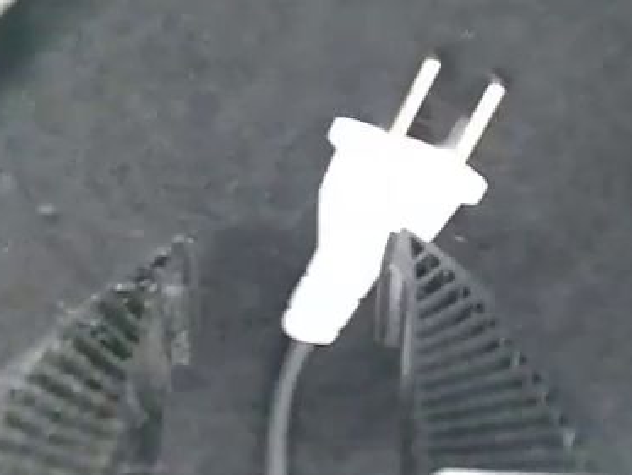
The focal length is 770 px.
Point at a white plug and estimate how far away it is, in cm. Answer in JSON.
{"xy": [389, 183], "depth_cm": 12.3}
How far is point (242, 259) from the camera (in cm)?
12.6
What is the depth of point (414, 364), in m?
0.097
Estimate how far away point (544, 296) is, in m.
0.132
